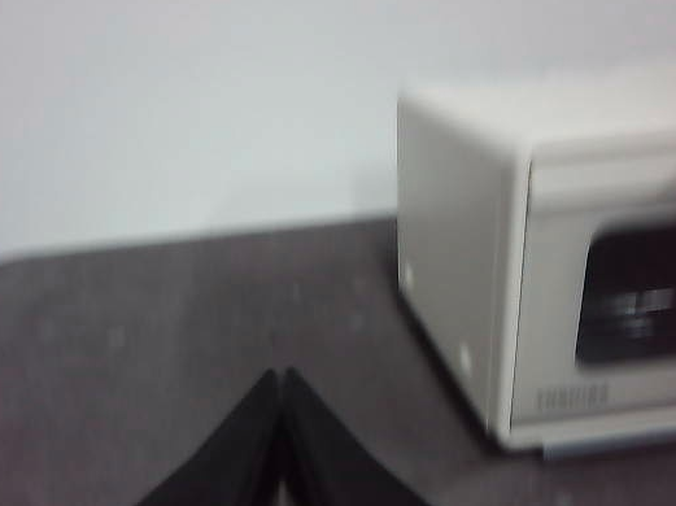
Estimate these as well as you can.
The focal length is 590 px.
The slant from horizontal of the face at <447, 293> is 90 degrees.
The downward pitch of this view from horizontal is 24 degrees.
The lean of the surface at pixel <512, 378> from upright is 2 degrees.
